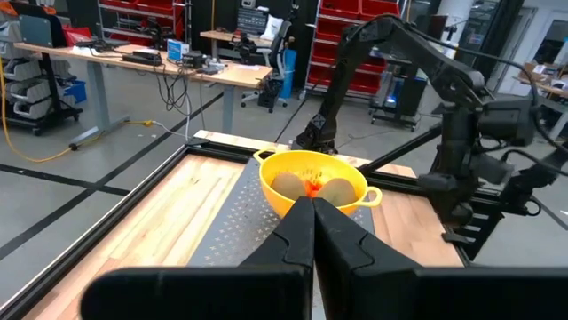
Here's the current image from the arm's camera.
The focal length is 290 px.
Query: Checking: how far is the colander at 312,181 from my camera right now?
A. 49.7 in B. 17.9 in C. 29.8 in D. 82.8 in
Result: B. 17.9 in
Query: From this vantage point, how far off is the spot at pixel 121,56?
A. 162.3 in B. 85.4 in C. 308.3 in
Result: B. 85.4 in
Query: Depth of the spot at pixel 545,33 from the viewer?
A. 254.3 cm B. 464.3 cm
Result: B. 464.3 cm
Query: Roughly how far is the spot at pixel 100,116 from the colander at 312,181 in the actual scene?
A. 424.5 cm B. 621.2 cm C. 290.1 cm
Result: C. 290.1 cm
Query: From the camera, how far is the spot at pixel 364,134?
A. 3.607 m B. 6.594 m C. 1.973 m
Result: A. 3.607 m
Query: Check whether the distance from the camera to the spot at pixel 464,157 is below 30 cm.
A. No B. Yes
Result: A. No
